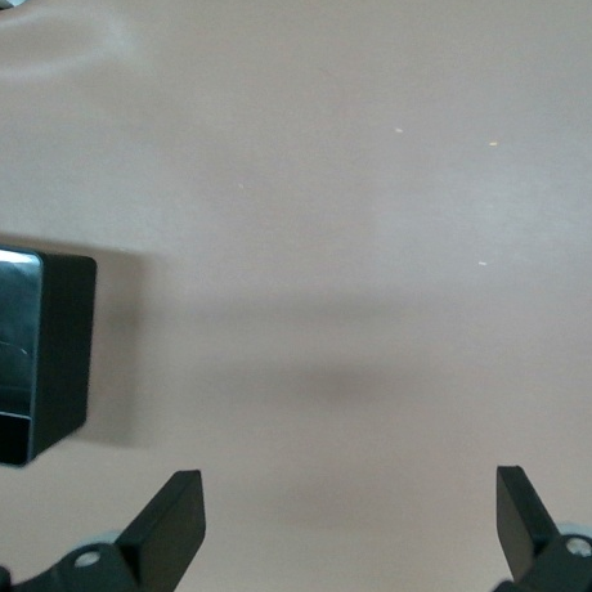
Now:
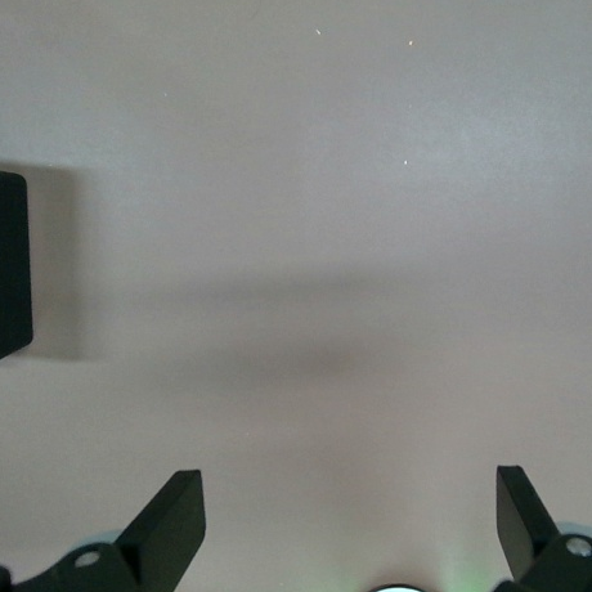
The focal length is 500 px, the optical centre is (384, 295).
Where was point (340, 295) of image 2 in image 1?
[405, 395]
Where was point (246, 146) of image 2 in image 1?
[317, 238]
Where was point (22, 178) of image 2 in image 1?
[94, 261]
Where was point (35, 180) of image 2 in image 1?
[105, 264]
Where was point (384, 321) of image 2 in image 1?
[450, 425]
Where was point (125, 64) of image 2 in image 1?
[203, 155]
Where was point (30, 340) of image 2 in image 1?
[83, 422]
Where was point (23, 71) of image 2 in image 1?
[106, 159]
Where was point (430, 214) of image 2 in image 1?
[505, 316]
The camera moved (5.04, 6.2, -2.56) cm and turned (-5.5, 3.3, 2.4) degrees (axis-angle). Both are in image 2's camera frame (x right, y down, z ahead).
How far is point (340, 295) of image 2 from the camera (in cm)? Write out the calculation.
Same point in image 1: (405, 395)
Lens distortion: small
Without the rotation = (405, 395) rotated by (5.5, -3.3, -2.4) degrees = (379, 345)
Parallax in y = 345 - 295 = 50 px
Pixels from centre = 345 - 295 = 50 px
Depth = (focal length * move down - pixels from centre * move ahead) / parallax = (500 * 6.2 - 50 * (-2.56)) / 50 = (3100 - (-128)) / 50 = 3228 / 50 = 64.6 cm
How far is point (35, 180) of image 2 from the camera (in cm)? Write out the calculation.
Same point in image 1: (105, 264)
Lens distortion: small
Without the rotation = (105, 264) rotated by (5.5, -3.3, -2.4) degrees = (61, 226)
Parallax in y = 226 - 180 = 46 px
Pixels from centre = 226 - 295 = -69 px
Depth = (focal length * move down - pixels from centre * move ahead) / parallax = (500 * 6.2 - (-69) * (-2.56)) / 46 = (3100 - 176.64) / 46 = 2923.36 / 46 = 63.6 cm
